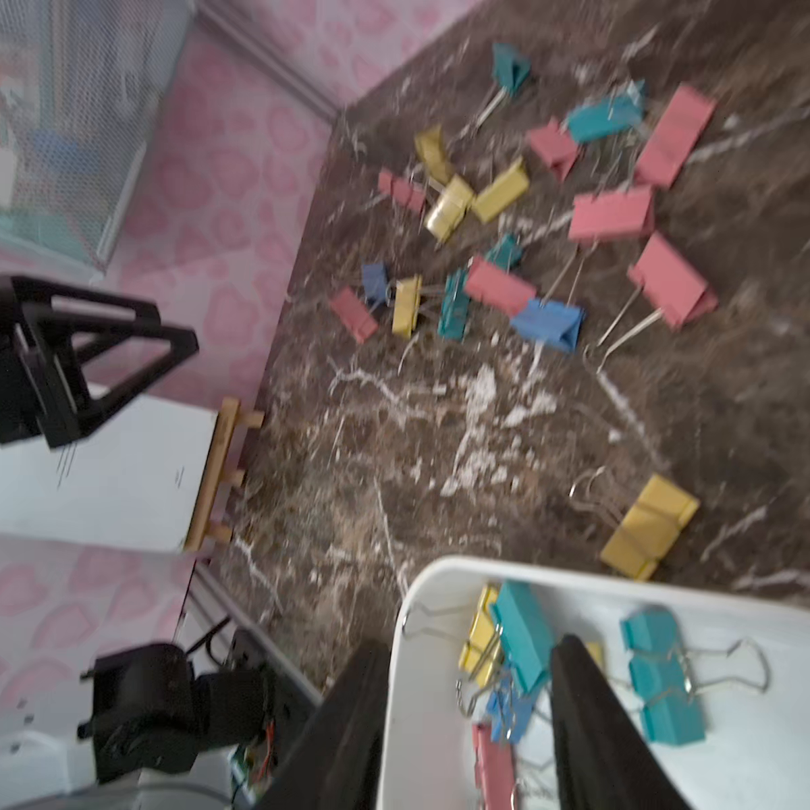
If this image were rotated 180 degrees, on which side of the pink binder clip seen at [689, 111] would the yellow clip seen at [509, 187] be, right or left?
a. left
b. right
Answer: b
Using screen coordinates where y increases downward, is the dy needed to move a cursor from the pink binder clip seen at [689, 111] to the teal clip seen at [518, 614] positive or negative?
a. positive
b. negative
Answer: a
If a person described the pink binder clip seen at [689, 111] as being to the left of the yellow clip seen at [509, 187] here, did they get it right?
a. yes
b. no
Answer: b
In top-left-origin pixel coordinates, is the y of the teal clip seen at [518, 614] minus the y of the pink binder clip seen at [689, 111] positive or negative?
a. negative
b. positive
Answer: b
